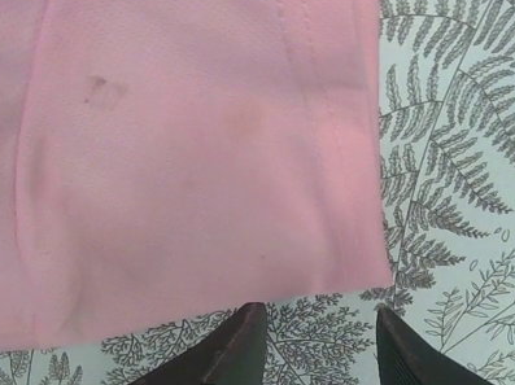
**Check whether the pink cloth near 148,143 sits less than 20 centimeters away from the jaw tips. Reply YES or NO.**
YES

